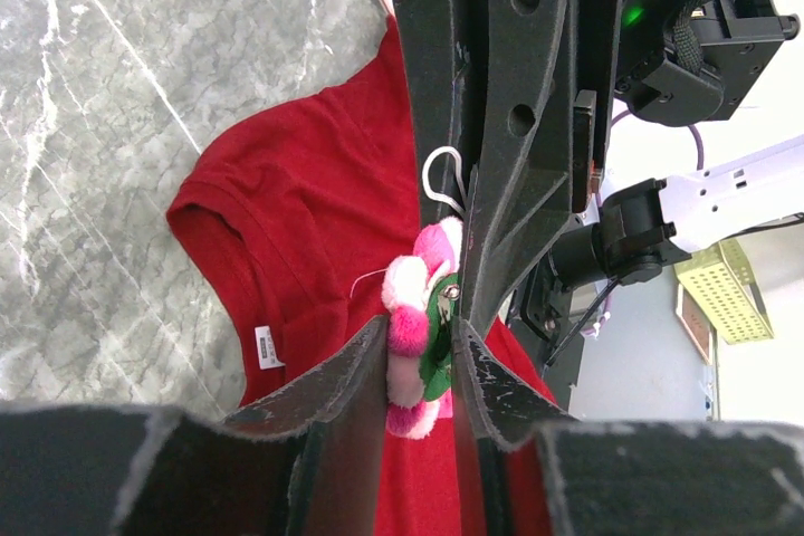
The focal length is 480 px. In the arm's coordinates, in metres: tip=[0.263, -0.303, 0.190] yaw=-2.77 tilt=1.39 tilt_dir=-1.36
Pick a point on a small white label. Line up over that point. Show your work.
Small white label: at (269, 362)
Where the gripper would land: (213, 399)
Gap right in the image ≈ 0.025 m
Gap up in the image ≈ 0.025 m
Image right, in the arm's axes = (cos(yaw), sin(yaw)) = (cos(-2.77), sin(-2.77)) = (-0.932, -0.363)
Image up, in the arm's axes = (-sin(yaw), cos(yaw)) = (0.363, -0.932)
Move = gap right · image right + gap up · image up = 0.025 · (-0.932, -0.363) + 0.025 · (0.363, -0.932) = (-0.014, -0.032) m
Target = tip + move = (0.263, -0.303) + (-0.014, -0.032) = (0.249, -0.335) m
Distance to move = √((-0.014)² + (-0.032)²) = 0.035 m
Lined up already (within 0.02 m)? 0.035 ≥ 0.02, so no
